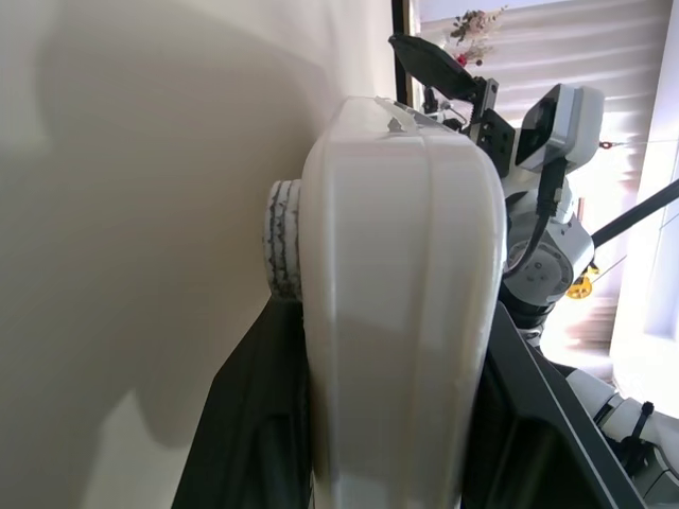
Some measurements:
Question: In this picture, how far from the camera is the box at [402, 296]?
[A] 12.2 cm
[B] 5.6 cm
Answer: B

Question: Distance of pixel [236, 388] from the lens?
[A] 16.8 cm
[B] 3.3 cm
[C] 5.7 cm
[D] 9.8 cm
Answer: C

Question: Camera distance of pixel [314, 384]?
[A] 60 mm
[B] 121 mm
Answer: A

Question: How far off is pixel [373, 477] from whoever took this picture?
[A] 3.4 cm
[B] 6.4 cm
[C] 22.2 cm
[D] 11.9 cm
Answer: B

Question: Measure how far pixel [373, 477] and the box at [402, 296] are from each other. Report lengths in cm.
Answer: 3.0 cm.

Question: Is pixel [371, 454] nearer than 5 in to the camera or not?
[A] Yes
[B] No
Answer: A

